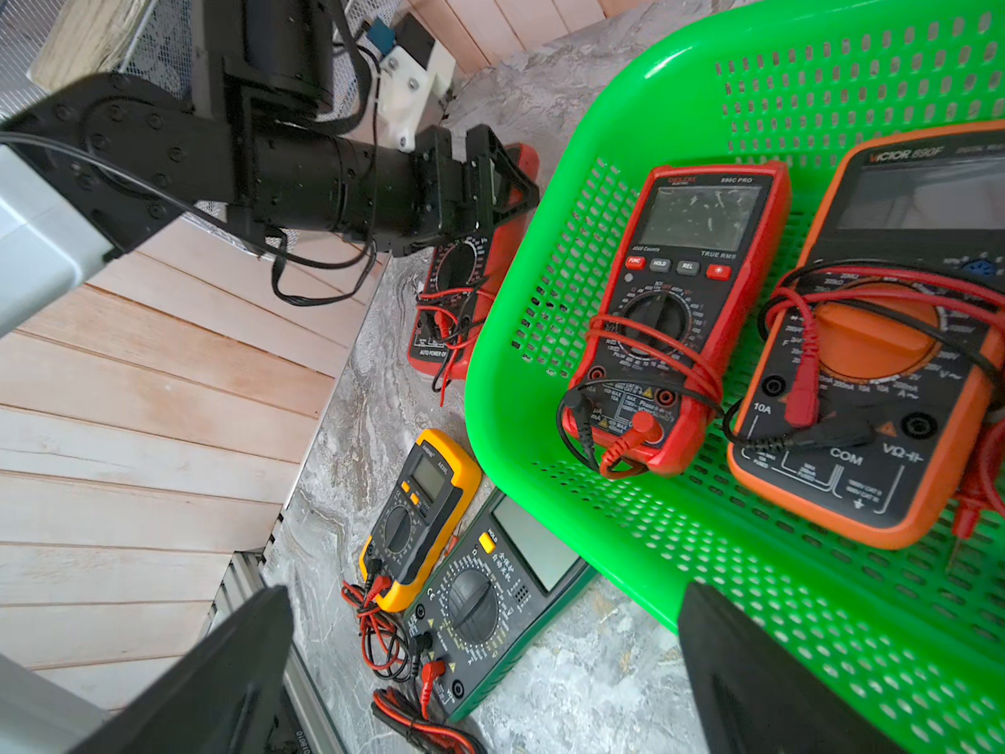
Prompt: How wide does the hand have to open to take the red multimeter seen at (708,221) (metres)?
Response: 0.077 m.

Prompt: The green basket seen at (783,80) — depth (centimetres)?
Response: 22.3 cm.

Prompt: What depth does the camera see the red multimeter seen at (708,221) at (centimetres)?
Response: 24.0 cm.

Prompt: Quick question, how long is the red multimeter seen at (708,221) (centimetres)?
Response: 17.1 cm.

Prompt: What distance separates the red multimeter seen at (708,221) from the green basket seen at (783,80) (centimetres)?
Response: 7.3 cm.

